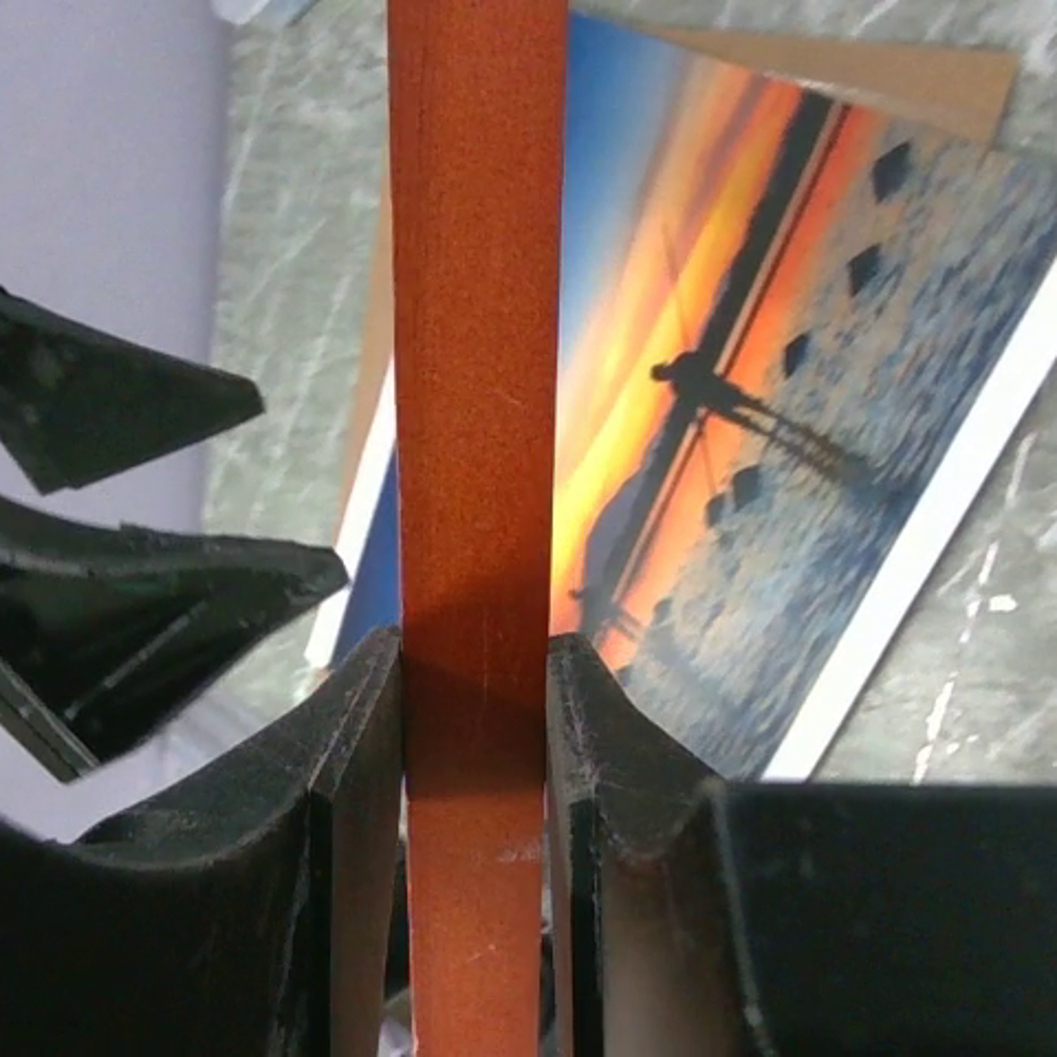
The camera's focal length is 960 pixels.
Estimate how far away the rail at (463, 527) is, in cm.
12.8
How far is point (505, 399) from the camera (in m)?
0.123
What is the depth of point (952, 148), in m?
0.333
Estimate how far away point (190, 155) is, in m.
0.609
